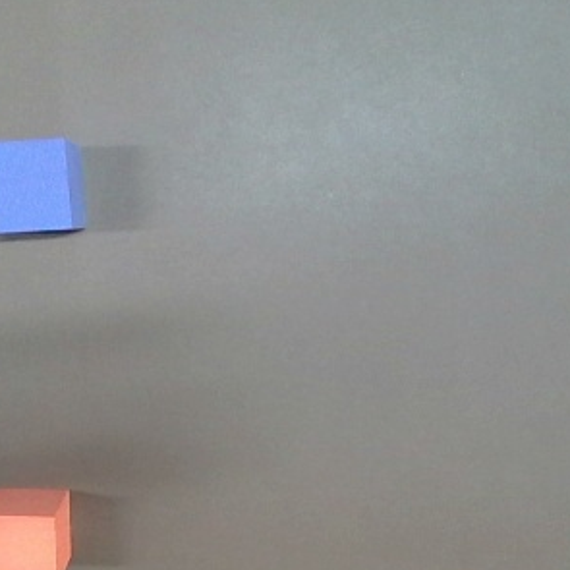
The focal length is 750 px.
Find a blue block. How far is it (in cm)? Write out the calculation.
Pixel: (29, 176)
Opposite edges: (28, 139), (34, 232)
Span in pixels = sqrt((34 - 28)^2 + (232 - 139)^2) = 93 px
Actual span: about 6.1 cm
Depth = focal length * actual span / span in pixels = 750 * 6.1 / 93 = 49.2 cm
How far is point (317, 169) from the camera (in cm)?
55.0
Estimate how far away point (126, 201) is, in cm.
55.9
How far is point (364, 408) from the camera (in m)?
0.594
